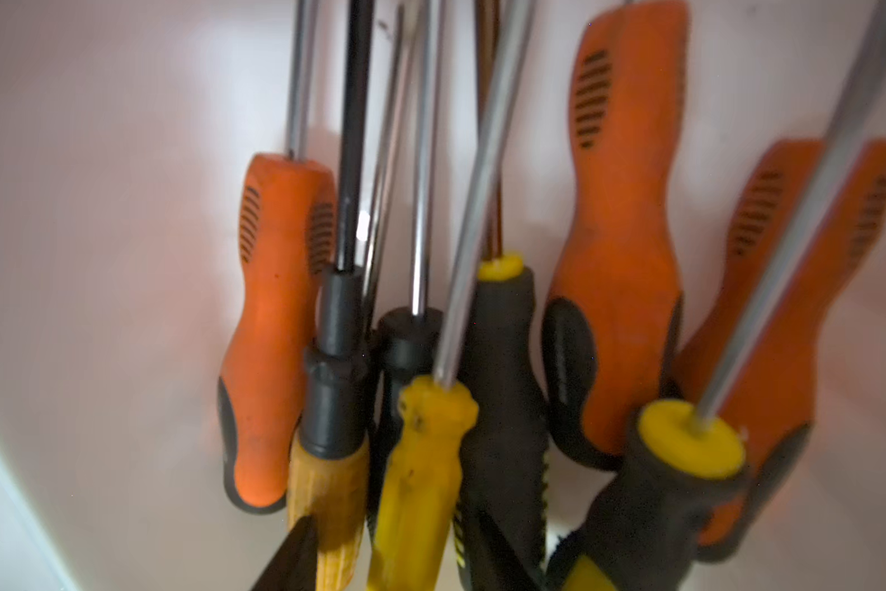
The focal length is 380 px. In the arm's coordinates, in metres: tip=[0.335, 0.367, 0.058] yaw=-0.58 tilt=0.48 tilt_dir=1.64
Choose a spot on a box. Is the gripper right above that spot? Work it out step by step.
Box: at (52, 248)
Going straight down, the gripper lands at: (405, 536)
Gap right in the picture ≈ -0.059 m
Gap up in the picture ≈ 0.066 m
Picture right, in the arm's axes = (cos(yaw), sin(yaw)) = (cos(-0.58), sin(-0.58)) = (0.836, -0.548)
Picture up, in the arm's axes = (-sin(yaw), cos(yaw)) = (0.548, 0.836)
Move = gap right * picture right + gap up * picture up = -0.059 * (0.836, -0.548) + 0.066 * (0.548, 0.836) = (-0.013, 0.088) m
Goal = tip + move = (0.335, 0.367) + (-0.013, 0.088) = (0.322, 0.455) m
Length of the move = sqrt((-0.013)^2 + 0.088^2) = 0.089 m
Lined up (within 0.02 m)? 0.089 >= 0.02, so no
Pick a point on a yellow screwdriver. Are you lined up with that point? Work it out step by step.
Yellow screwdriver: at (425, 451)
Going straight down, the gripper lands at: (405, 536)
Gap right in the picture ≈ 0.008 m
Gap up in the picture ≈ 0.027 m
Picture right, in the arm's axes = (cos(yaw), sin(yaw)) = (cos(-0.58), sin(-0.58)) = (0.836, -0.548)
Picture up, in the arm's axes = (-sin(yaw), cos(yaw)) = (0.548, 0.836)
Move = gap right * picture right + gap up * picture up = 0.008 * (0.836, -0.548) + 0.027 * (0.548, 0.836) = (0.021, 0.018) m
Goal = tip + move = (0.335, 0.367) + (0.021, 0.018) = (0.356, 0.385) m
Length of the move = sqrt(0.021^2 + 0.018^2) = 0.028 m
Lined up (within 0.02 m)? 0.028 >= 0.02, so no
